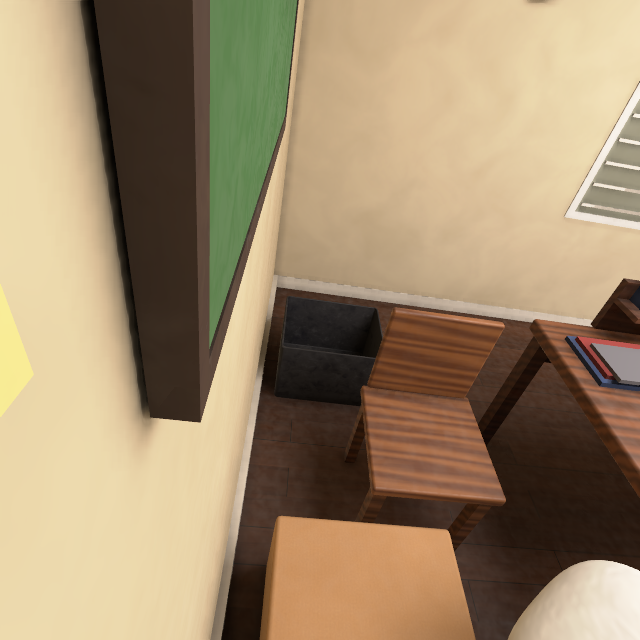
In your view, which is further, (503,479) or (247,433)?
(503,479)

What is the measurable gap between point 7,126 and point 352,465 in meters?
1.858

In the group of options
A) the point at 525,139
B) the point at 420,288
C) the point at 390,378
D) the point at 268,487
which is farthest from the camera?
the point at 420,288

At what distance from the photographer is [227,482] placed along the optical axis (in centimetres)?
102.9

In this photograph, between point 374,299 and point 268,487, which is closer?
point 268,487

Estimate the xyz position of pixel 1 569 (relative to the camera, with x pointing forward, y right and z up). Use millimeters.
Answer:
(125, -98, -77)

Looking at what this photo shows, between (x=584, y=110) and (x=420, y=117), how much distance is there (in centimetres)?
86.8

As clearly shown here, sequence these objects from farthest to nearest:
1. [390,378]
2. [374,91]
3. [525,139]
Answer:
[525,139] > [374,91] > [390,378]

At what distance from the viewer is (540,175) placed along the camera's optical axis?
2372mm

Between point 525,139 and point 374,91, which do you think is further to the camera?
point 525,139

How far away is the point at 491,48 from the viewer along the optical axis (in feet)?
6.547

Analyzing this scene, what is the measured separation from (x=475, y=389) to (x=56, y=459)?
7.967 ft

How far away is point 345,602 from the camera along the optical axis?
42.40 inches

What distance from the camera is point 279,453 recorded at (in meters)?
1.797

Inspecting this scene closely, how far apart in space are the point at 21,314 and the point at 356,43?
2316mm

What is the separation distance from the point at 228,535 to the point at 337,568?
17.96 inches

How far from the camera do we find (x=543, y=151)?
2290 millimetres

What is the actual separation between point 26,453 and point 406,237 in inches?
103.51

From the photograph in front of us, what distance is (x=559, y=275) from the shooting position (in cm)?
278.6

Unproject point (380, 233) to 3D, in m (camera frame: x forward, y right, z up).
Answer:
(2.596, 0.386, 0.552)

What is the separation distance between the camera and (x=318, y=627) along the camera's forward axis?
3.358 ft

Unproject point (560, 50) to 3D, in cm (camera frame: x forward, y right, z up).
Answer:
(200.1, 118.3, 132.6)

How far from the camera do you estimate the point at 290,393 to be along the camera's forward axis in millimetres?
2028
